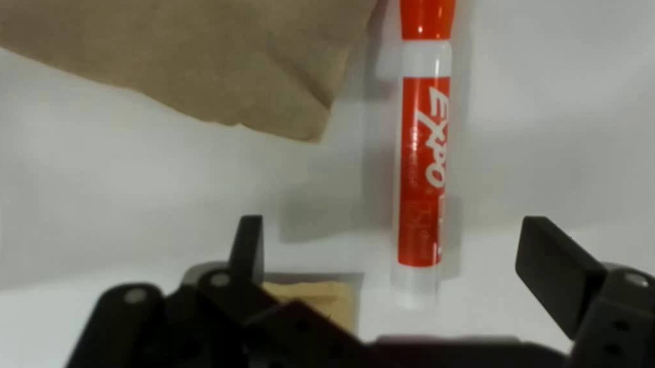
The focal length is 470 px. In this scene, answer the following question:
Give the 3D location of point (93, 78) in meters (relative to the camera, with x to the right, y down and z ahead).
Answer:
(-0.066, -0.030, 0.129)

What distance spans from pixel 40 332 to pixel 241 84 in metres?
0.121

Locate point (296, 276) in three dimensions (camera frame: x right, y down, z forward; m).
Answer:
(-0.012, 0.035, 0.177)

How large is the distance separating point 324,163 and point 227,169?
0.034m

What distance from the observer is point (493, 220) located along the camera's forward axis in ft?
0.599

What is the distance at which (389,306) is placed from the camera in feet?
0.609

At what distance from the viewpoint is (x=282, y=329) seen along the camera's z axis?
9.0cm

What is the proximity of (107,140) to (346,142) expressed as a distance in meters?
0.080

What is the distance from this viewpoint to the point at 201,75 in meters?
0.137

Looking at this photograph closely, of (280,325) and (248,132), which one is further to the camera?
(248,132)

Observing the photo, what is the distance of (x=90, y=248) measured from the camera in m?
0.163

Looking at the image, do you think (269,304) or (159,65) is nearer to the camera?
(269,304)

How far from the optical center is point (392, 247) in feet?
0.583

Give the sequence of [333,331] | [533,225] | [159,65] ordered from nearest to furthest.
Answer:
[333,331]
[159,65]
[533,225]

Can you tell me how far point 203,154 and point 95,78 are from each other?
0.042m

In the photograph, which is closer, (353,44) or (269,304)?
(269,304)

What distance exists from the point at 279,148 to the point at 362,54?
42mm

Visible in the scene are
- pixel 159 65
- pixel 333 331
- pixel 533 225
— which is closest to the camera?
pixel 333 331

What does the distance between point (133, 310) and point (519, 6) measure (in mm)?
149

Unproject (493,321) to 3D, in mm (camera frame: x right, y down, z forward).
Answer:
(67, 55, 195)

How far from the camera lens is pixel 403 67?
155 millimetres

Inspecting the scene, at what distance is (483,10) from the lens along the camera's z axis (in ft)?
0.521

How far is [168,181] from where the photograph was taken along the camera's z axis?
159mm
